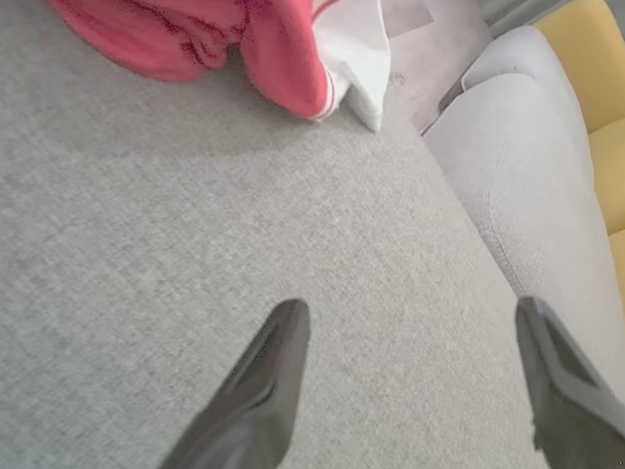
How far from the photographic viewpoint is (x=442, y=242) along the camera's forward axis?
33.4 centimetres

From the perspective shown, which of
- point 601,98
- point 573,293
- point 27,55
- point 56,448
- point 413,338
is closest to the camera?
point 56,448

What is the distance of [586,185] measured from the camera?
4.238ft

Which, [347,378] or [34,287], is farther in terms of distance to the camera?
[347,378]

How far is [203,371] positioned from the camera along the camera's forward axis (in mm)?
164

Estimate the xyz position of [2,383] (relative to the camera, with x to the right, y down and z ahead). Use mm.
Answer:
(-70, 34, 130)

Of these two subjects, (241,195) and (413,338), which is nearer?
(241,195)

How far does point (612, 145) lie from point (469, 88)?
108.1cm

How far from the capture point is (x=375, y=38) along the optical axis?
28.2cm

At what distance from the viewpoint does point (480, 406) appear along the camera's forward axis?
27.4 centimetres

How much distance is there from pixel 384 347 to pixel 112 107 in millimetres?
140

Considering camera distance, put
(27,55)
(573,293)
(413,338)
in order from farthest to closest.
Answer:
1. (573,293)
2. (413,338)
3. (27,55)

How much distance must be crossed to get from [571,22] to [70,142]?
2830mm

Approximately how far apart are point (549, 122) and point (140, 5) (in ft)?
3.88

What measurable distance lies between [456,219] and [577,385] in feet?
1.05

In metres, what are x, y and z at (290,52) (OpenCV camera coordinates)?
(-0.007, -0.066, 0.201)

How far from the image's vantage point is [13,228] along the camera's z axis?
0.14 m

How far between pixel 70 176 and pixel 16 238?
0.03m

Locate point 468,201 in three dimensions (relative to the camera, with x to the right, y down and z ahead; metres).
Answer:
(0.199, -0.043, 0.657)

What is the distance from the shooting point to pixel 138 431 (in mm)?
145

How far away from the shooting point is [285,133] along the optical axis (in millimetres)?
245

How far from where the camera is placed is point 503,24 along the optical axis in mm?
3348

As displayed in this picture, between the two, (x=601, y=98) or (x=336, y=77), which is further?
(x=601, y=98)
